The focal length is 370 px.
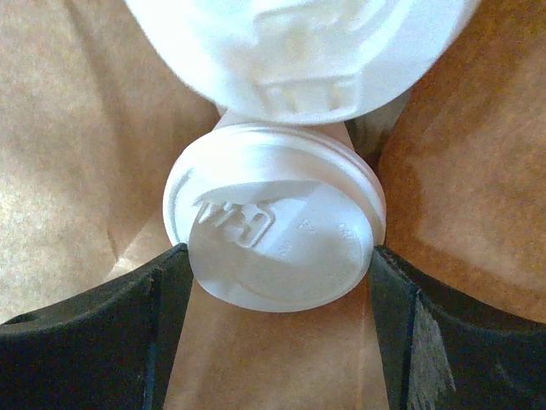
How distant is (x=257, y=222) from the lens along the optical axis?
130mm

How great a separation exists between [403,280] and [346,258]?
0.118 feet

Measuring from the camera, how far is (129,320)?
0.303ft

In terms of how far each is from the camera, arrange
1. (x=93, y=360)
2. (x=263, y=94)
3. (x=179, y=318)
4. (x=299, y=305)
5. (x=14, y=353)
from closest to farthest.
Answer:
(x=14, y=353) < (x=93, y=360) < (x=263, y=94) < (x=179, y=318) < (x=299, y=305)

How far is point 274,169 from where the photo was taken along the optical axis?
0.390ft

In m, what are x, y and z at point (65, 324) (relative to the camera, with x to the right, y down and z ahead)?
(-0.038, 0.022, 0.070)

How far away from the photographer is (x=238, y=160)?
120 millimetres

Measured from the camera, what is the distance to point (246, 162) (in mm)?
120

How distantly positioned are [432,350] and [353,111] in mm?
67

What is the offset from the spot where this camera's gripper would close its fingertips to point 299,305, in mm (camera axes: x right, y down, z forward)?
(8, 22, 4)

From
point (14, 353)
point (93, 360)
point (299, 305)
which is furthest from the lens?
point (299, 305)

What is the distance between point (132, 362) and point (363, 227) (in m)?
0.081

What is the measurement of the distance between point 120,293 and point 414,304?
7.3 cm

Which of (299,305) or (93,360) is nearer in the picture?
(93,360)

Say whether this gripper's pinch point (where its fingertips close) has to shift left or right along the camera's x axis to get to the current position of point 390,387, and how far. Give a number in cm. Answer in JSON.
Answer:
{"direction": "right", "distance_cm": 3.4}

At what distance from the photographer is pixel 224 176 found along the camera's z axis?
12.1 cm

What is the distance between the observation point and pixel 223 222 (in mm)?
130

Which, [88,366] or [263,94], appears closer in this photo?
[88,366]

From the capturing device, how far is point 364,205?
0.409ft

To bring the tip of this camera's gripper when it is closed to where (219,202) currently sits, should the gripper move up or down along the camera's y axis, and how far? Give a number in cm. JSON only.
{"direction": "up", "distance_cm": 2.0}

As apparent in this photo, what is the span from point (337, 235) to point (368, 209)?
1.4 centimetres

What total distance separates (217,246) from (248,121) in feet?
0.151

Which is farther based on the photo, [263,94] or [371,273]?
[371,273]

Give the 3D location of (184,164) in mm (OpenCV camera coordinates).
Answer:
(-29, -13, 125)

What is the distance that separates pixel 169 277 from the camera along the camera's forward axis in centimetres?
12.0

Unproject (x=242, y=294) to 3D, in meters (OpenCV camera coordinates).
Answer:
(-0.012, 0.036, 0.151)

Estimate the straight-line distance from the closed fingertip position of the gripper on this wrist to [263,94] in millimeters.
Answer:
67
